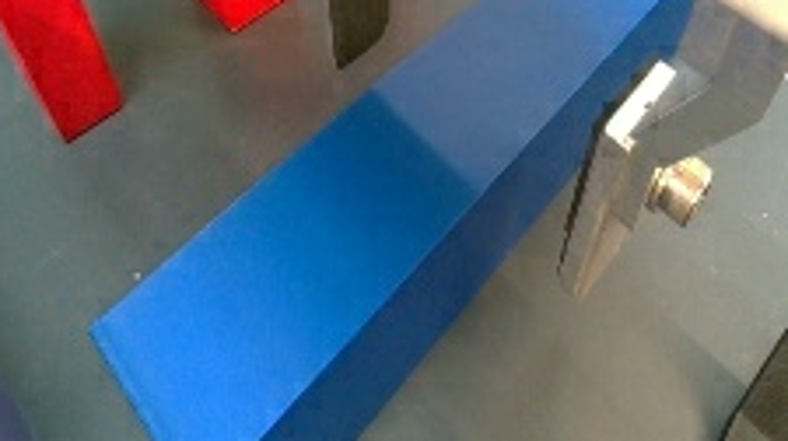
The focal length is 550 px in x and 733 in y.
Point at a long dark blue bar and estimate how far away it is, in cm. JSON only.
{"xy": [267, 344], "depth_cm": 10.4}
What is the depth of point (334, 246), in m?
0.12
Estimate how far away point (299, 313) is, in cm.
10.8
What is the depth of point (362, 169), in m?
0.12
